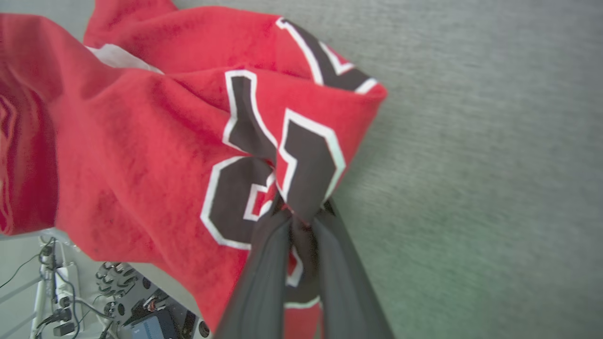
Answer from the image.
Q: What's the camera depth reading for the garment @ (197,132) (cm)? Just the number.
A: 11.5
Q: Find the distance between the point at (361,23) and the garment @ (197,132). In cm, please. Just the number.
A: 9.3
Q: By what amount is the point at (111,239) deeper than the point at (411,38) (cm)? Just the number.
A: 3.8
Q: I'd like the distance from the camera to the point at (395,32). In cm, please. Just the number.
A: 9.6
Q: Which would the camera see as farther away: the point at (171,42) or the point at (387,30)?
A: point at (171,42)
